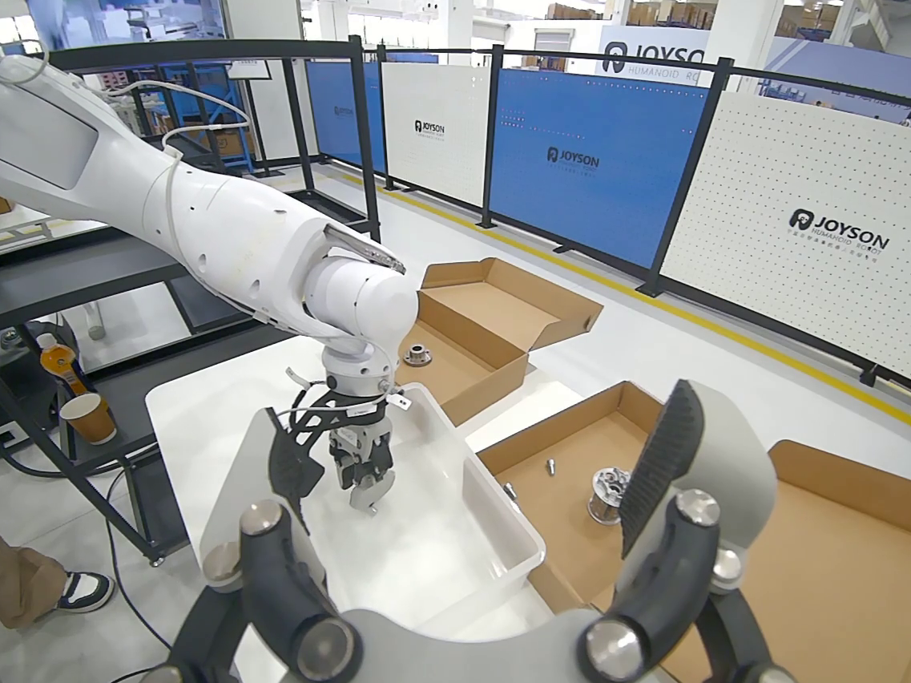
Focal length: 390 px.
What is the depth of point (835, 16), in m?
2.13
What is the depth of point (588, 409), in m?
0.60
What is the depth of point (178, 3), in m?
2.41
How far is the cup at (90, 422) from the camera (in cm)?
78.0
